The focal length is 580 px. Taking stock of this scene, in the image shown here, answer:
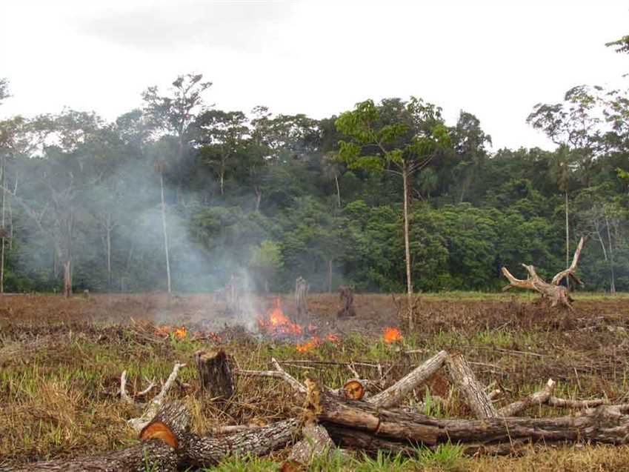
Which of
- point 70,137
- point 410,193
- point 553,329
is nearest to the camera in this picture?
point 553,329

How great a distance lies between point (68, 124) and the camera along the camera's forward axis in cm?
3251

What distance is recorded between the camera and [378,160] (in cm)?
1263

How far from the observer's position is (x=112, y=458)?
3.84 m

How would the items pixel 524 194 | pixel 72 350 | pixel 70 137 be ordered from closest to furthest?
pixel 72 350, pixel 70 137, pixel 524 194

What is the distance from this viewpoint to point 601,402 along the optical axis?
17.6ft

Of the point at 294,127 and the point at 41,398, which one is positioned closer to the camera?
the point at 41,398

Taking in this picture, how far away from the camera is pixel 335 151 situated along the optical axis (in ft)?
139

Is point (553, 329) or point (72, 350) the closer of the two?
point (72, 350)

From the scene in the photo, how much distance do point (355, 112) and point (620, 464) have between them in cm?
967

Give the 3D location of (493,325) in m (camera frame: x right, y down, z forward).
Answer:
(3.69, 1.85, 11.92)

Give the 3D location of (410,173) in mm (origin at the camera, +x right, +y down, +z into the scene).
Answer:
(2188, -1431, 13116)

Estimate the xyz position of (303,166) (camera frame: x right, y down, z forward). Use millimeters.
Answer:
(-895, -5619, 46563)

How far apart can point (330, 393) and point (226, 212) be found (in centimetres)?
3265

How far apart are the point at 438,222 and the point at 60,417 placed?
37.8 meters

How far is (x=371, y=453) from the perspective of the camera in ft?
14.3

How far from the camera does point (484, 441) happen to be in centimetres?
445

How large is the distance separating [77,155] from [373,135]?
24903mm

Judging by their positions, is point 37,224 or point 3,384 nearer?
point 3,384

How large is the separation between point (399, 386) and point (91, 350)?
6363 millimetres

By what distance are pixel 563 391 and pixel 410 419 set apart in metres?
2.89

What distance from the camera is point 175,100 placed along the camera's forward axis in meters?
41.7

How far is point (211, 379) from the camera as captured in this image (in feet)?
17.8
